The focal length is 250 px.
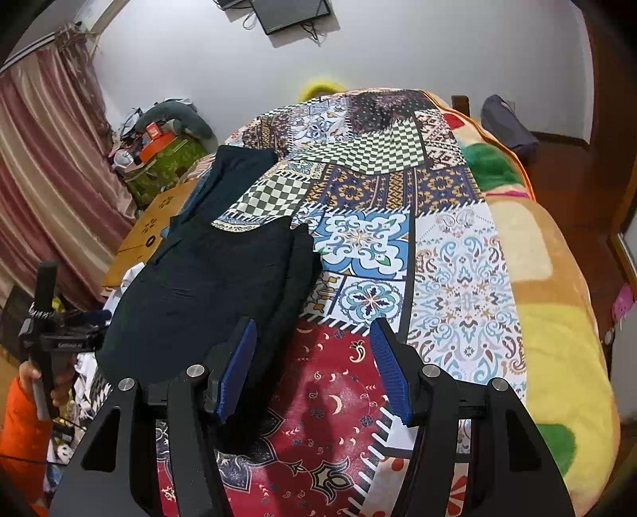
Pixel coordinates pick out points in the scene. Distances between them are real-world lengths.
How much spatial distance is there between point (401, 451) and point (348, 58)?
5.362ft

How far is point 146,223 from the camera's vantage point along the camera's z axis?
819 millimetres

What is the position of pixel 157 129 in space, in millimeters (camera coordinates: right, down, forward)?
(-1054, -926, 1264)

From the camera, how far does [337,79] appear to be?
3.883 feet

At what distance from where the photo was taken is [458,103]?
66.0 cm

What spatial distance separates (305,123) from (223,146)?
0.865 ft

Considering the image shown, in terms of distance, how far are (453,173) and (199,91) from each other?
1776mm

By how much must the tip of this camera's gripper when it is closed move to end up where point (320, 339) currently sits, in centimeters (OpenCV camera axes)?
(0.7, 2.7, 7.3)

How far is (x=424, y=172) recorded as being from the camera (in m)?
0.365

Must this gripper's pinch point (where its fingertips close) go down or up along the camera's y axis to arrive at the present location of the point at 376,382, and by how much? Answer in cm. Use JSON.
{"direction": "down", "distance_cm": 5.3}

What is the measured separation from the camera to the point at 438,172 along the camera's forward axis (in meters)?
0.346

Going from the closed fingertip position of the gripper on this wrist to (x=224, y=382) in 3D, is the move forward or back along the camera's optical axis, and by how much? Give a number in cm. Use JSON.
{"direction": "back", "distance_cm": 5.7}

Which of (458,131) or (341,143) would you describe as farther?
(341,143)

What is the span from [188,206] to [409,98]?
0.675 metres

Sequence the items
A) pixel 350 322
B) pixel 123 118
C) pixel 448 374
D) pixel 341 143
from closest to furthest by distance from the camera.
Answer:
1. pixel 448 374
2. pixel 350 322
3. pixel 341 143
4. pixel 123 118

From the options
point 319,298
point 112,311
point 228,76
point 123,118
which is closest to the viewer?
point 319,298

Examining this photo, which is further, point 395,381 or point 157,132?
point 157,132

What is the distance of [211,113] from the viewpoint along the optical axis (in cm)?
145.3

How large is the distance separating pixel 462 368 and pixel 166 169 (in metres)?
1.785

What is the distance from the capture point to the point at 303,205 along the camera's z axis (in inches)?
15.28

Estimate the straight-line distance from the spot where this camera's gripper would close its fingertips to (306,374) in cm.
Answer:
7.0

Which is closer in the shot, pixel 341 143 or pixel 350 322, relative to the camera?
pixel 350 322

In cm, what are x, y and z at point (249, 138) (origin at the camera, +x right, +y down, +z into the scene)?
(-20.9, -42.5, 74.3)

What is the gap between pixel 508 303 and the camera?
16.1 centimetres

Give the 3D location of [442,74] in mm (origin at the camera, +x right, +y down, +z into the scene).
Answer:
(790, -1143, 991)

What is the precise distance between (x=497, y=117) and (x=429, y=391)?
63.62 inches

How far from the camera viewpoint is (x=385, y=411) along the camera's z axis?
0.146 meters
